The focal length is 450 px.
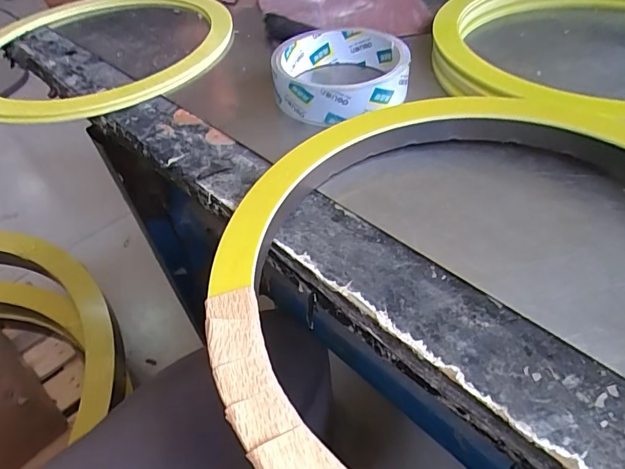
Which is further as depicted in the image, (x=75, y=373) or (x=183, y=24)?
(x=75, y=373)

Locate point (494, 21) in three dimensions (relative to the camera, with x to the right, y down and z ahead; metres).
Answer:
(0.148, -0.174, 0.368)

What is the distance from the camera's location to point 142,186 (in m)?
0.474

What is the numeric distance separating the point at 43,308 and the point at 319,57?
814 mm

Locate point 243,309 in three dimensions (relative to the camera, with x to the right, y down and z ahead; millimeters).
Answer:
(-26, 28, 171)

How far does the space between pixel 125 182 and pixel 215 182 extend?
0.255 meters

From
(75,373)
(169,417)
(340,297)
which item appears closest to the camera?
(340,297)

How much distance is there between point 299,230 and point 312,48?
0.165 metres

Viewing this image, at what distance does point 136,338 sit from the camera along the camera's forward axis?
1.033 metres

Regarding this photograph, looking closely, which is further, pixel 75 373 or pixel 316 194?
pixel 75 373

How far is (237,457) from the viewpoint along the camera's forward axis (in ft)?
1.192

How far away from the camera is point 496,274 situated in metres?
0.195

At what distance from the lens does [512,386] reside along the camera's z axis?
6.34 inches

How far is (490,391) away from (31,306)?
3.129 ft

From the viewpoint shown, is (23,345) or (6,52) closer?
(6,52)

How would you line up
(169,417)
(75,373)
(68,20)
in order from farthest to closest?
1. (75,373)
2. (68,20)
3. (169,417)

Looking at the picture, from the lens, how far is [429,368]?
0.171 meters

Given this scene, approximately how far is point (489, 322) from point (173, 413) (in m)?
0.301

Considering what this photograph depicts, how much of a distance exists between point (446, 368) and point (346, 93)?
0.167 metres

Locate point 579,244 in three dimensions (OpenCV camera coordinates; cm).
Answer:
(12.0, 0.4, 20.3)

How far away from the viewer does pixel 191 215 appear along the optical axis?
530mm

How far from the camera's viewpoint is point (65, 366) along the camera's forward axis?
2.995 ft

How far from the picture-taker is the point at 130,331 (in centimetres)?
103.7
